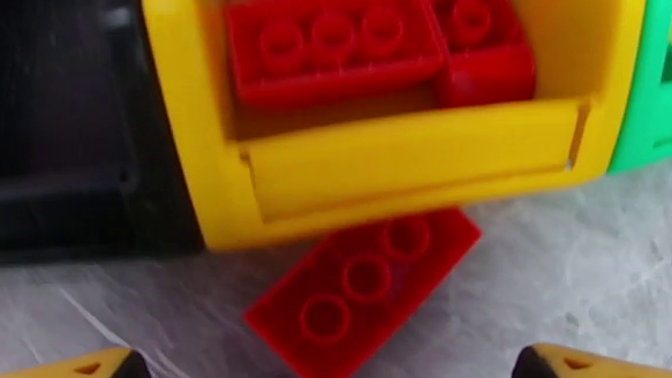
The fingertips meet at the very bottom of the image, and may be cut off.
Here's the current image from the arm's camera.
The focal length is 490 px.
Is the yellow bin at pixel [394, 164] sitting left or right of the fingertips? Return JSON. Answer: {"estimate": "right"}
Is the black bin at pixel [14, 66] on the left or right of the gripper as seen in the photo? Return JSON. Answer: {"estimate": "left"}
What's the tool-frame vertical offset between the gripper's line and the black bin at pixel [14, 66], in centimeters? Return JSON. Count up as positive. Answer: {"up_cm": 3.7}
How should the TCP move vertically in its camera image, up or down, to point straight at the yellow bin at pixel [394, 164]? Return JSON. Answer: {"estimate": "up"}
